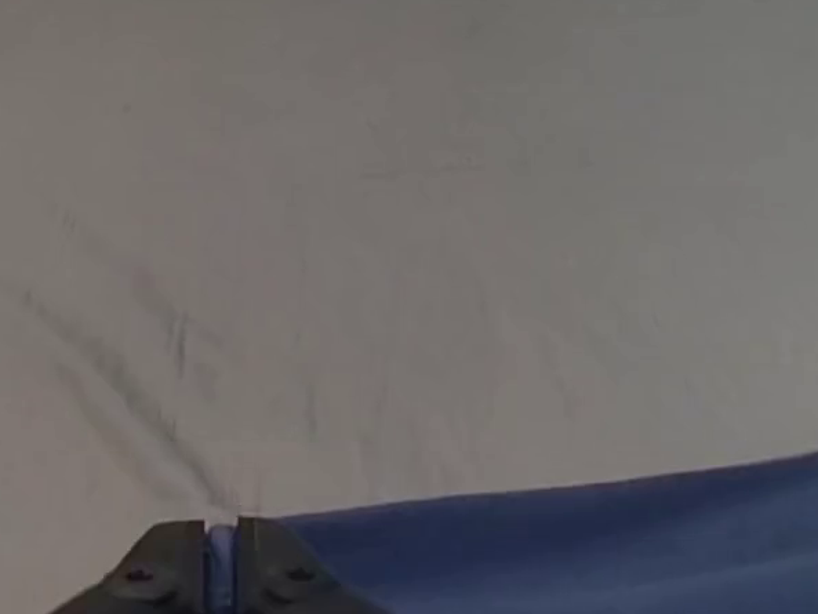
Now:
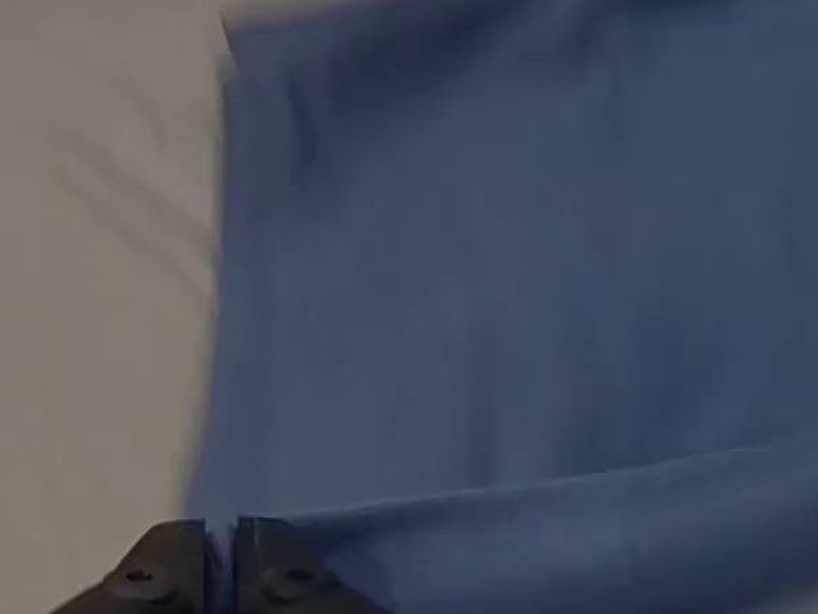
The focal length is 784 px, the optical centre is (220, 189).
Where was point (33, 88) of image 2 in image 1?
[58, 272]
